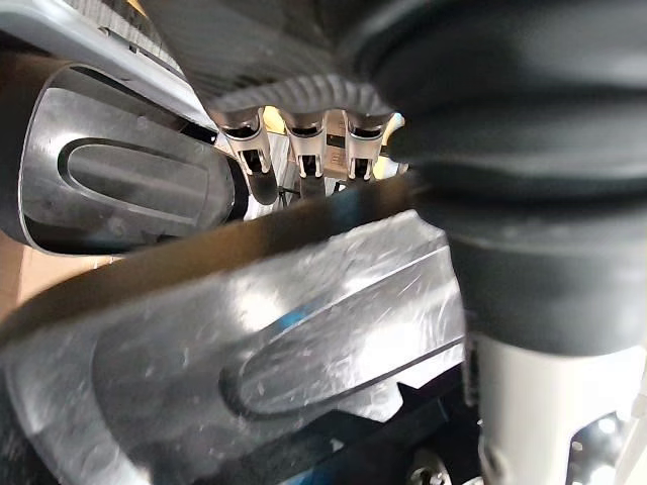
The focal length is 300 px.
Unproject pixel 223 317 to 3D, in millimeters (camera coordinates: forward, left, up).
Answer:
(96, 34, -21)

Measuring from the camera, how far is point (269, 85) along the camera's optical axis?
0.082 metres

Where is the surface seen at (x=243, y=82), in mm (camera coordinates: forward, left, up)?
(82, 24, 45)

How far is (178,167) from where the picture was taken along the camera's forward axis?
41.3 centimetres

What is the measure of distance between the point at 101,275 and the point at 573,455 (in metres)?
0.130

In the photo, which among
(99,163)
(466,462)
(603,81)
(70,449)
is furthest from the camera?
(99,163)

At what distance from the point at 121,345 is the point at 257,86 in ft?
0.273

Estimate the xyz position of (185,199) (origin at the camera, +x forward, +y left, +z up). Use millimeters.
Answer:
(445, 212, 73)

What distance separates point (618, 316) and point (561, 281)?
0.011 metres

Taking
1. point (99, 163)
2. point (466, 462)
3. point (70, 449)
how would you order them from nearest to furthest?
point (70, 449)
point (466, 462)
point (99, 163)

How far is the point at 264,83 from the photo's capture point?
82 millimetres

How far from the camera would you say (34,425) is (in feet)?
0.271

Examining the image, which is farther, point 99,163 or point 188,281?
point 99,163

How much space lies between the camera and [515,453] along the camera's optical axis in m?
0.063

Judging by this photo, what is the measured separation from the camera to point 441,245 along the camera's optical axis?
112 millimetres

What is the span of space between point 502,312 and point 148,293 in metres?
0.091

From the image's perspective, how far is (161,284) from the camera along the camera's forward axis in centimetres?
9.1

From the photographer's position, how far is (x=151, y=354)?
92mm

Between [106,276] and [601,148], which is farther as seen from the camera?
[106,276]

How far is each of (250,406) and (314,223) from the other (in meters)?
0.070

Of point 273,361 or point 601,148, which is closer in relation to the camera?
point 601,148

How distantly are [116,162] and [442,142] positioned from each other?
0.390m

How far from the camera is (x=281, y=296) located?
10.0cm
